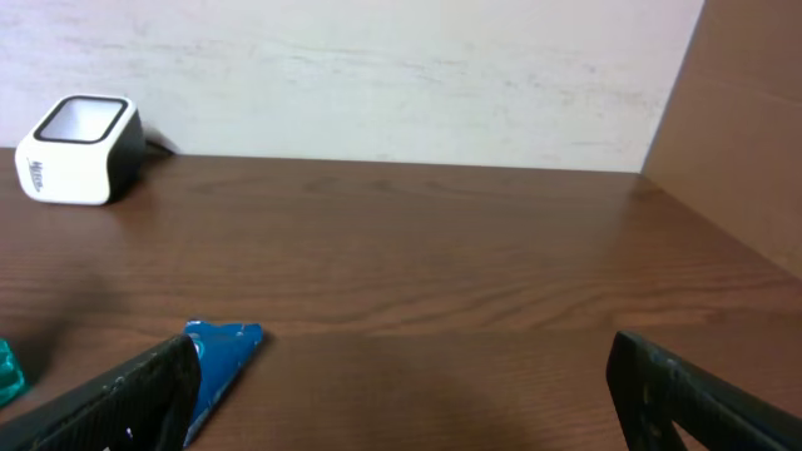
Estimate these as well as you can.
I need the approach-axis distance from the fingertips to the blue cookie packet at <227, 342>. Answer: Around 135 millimeters.
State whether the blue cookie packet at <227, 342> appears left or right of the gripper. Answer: Left.
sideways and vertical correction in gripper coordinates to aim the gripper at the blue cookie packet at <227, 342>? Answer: Left: 111 millimeters, then down: 109 millimeters.
